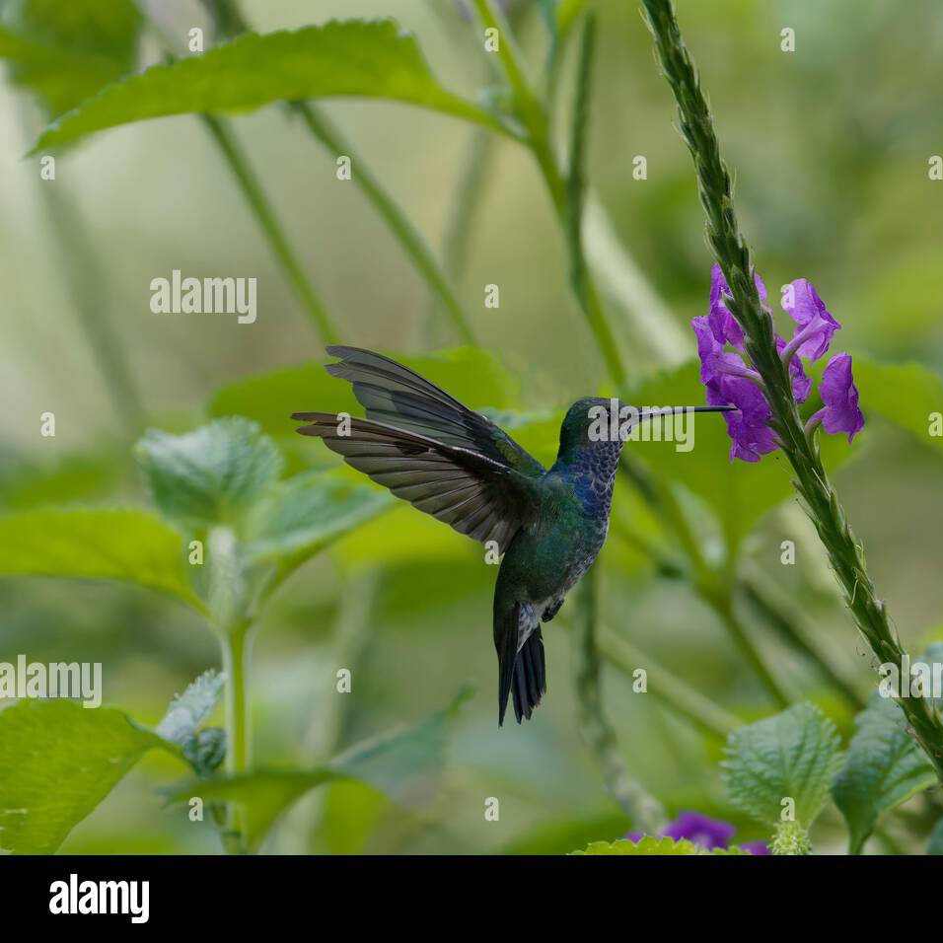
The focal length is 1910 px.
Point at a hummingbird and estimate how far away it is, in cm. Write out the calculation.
Location: (487, 493)
Edge pixels: (345, 346), (576, 581)
Size in the image = √((576 − 345)² + (581 − 346)²) = 330 px
Real size ≈ 6.1 cm
Depth = focal length × real size ÷ size in the image = 1910 × 6.1 ÷ 330 = 35.3 cm
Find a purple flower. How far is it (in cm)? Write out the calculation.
Location: (747, 376)
Edge pixels: (708, 297), (849, 438)
Size in the image = √((849 − 708)² + (438 − 297)²) = 199 px
Real size ≈ 3.6 cm
Depth = focal length × real size ÷ size in the image = 1910 × 3.6 ÷ 199 = 34.6 cm
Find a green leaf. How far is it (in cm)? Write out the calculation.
Location: (272, 77)
Edge pixels: (41, 135), (487, 111)
Size in the image = √((487 − 41)² + (135 − 111)²) = 447 px
Real size ≈ 10.2 cm
Depth = focal length × real size ÷ size in the image = 1910 × 10.2 ÷ 447 = 43.6 cm
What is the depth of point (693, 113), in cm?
31.7
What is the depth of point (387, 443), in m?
0.33
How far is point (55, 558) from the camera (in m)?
0.46
